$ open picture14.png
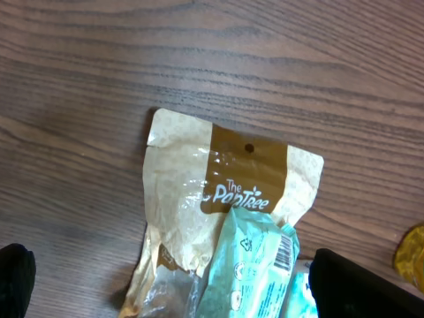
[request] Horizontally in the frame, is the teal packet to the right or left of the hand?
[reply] right
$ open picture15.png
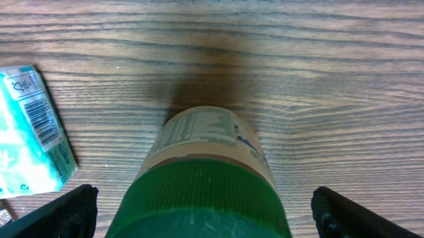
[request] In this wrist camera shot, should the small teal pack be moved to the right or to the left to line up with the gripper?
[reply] right
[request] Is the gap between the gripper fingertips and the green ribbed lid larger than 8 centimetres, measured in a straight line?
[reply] no
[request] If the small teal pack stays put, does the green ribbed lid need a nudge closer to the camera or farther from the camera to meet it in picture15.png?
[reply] farther
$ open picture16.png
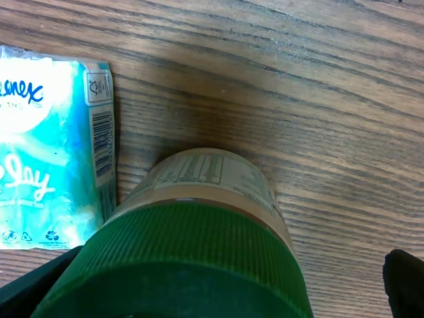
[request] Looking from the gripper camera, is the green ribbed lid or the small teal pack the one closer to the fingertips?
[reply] the green ribbed lid
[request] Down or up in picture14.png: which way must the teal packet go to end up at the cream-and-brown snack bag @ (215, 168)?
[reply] up
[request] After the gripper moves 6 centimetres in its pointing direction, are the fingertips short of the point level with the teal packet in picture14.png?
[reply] yes
